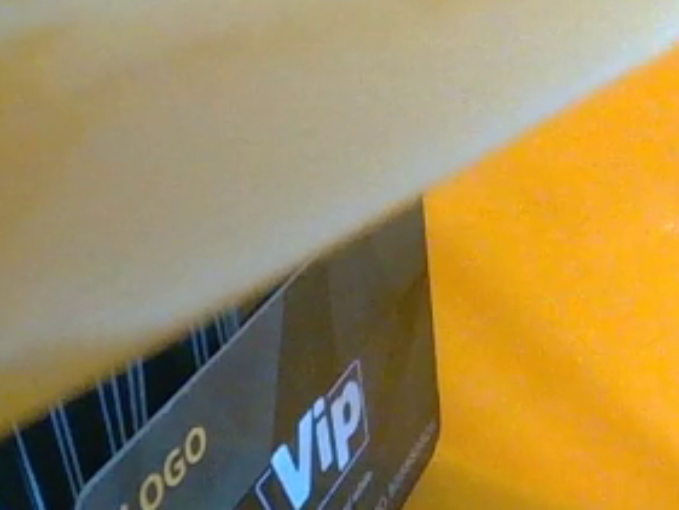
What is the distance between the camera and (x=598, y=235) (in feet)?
0.449

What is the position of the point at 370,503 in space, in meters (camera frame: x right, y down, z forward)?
(0.005, 0.039, 0.151)

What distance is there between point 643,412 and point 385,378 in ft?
0.120

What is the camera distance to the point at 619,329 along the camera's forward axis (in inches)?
5.54

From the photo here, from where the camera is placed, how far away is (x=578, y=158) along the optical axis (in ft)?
0.438

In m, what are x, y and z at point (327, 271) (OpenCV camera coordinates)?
(-0.002, 0.002, 0.130)

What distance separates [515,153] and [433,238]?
0.071 feet

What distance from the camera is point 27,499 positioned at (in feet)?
0.311

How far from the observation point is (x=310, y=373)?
0.426 feet

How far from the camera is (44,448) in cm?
9.5

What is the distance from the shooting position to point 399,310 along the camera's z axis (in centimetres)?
15.1

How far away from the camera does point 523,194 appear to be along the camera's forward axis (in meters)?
0.142

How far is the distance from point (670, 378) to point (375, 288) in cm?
4.2

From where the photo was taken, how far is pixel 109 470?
10.0 centimetres

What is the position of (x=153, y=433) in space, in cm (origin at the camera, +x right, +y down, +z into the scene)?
(-2.1, 2.0, 10.4)
